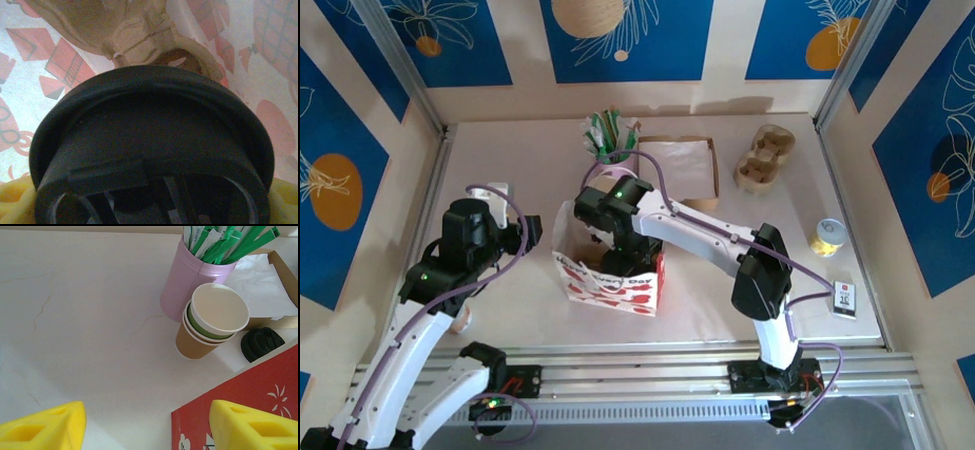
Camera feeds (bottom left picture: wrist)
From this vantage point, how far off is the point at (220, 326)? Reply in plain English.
It's roughly 27 cm from the lens.

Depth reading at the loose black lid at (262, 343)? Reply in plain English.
About 40 cm.

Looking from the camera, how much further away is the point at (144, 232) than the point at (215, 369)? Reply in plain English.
Around 19 cm, I think.

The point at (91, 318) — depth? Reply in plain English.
40 cm.

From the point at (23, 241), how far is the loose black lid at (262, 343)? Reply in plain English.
About 59 cm apart.

